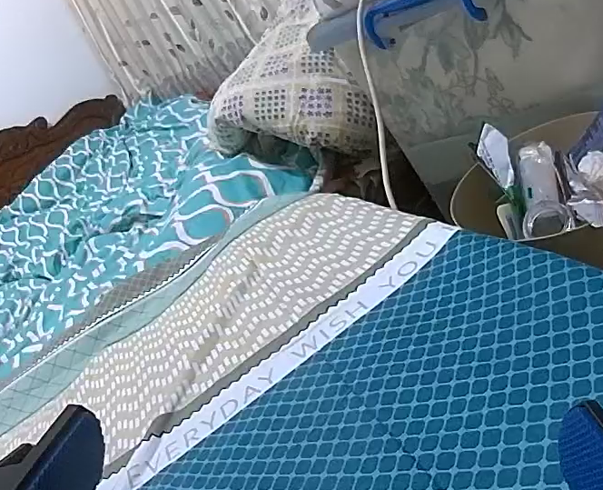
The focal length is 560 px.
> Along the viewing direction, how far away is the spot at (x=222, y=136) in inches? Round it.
Looking through the camera, the spot at (x=222, y=136) is about 41 inches away.
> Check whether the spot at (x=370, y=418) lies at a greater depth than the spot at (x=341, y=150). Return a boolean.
False
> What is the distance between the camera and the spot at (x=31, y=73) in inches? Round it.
Seen from the camera, the spot at (x=31, y=73) lies at a depth of 95 inches.
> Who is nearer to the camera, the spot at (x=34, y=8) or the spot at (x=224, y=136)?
Looking at the spot at (x=34, y=8) and the spot at (x=224, y=136), the camera sits closer to the spot at (x=224, y=136).
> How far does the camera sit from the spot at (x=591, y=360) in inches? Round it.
Seen from the camera, the spot at (x=591, y=360) lies at a depth of 10 inches.
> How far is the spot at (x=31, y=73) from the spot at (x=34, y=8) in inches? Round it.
Measured point to point, the spot at (x=31, y=73) and the spot at (x=34, y=8) are 13 inches apart.
